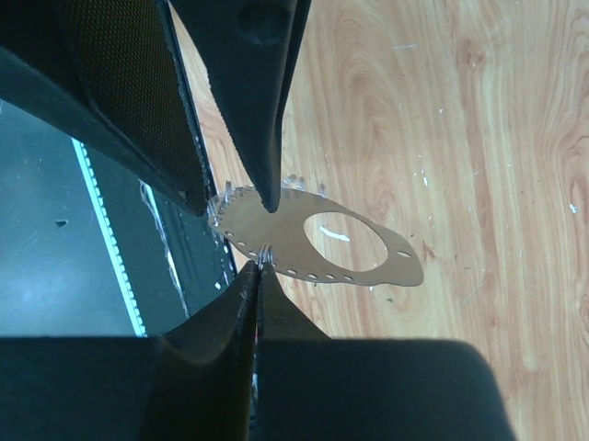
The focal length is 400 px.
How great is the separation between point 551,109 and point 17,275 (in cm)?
58.7

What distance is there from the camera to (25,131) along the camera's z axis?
39.4 cm

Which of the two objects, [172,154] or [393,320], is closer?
[172,154]

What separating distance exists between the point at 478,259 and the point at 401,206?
10.1 centimetres

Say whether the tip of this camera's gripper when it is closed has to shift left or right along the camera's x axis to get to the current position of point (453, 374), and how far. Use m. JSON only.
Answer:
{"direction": "right", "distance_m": 0.026}

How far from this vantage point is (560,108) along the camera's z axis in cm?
39.2

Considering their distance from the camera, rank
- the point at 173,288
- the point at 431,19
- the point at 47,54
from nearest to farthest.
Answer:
the point at 47,54, the point at 431,19, the point at 173,288

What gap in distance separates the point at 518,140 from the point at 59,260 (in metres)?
0.497

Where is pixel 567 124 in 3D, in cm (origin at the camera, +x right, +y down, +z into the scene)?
(26.5, -9.4, 39.5)

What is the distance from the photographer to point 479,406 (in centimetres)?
3.1

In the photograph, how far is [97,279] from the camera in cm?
42.9

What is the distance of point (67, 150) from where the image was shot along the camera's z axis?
1.305 ft

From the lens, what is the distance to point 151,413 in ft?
0.104

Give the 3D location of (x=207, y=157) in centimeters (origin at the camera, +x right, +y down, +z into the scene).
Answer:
(-9.0, -6.5, 40.3)

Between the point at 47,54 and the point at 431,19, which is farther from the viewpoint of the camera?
the point at 431,19

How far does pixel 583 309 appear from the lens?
437 millimetres

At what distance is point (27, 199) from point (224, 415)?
0.451m

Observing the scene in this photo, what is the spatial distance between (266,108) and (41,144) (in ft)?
1.343

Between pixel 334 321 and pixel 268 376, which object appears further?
pixel 334 321

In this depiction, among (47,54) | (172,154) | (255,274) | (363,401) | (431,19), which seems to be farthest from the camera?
(431,19)

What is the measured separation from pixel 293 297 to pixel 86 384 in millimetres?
410

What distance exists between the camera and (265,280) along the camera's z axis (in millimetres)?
119

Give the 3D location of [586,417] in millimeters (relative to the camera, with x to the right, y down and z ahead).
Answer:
(333, 226, 467)

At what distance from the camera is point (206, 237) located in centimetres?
42.1

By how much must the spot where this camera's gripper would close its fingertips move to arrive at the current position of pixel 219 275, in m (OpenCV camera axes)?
(-0.069, 0.041, 0.281)

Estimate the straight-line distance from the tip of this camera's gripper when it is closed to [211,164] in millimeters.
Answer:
276

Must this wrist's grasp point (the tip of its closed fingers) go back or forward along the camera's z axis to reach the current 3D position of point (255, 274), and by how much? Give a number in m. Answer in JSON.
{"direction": "back", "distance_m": 0.021}
